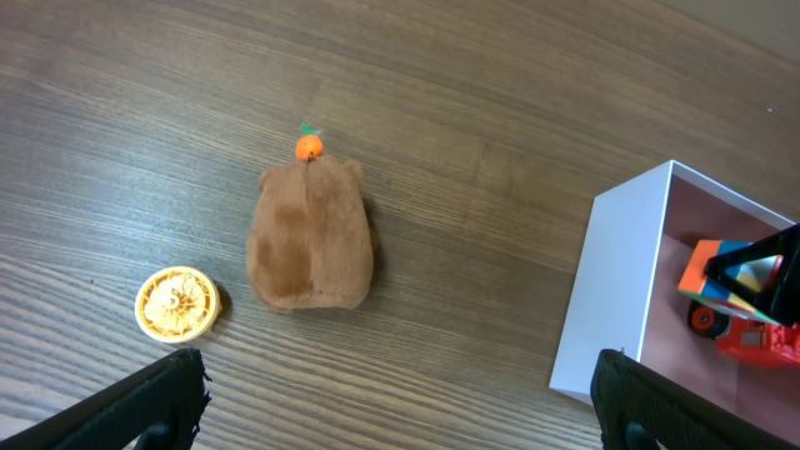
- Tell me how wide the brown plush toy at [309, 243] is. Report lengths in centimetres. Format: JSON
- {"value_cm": 7.2}
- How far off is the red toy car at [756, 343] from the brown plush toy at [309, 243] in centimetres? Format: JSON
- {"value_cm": 36.8}
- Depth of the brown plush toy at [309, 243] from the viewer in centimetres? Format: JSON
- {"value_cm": 24.9}
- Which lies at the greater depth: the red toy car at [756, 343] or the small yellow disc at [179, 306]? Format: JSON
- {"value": "red toy car"}
